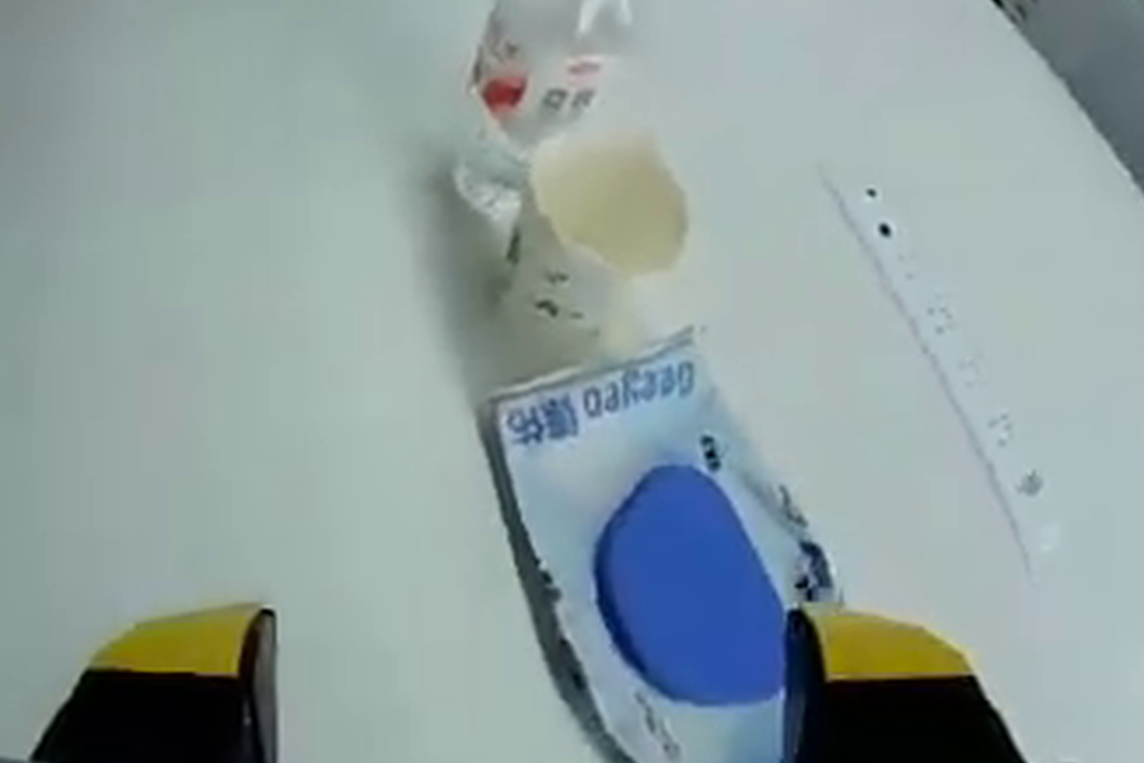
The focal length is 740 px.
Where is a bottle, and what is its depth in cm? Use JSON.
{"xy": [558, 36], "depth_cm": 27.3}
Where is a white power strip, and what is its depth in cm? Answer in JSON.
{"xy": [1023, 491], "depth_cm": 35.9}
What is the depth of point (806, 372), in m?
0.364
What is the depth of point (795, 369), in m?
0.364
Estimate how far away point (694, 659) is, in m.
0.256
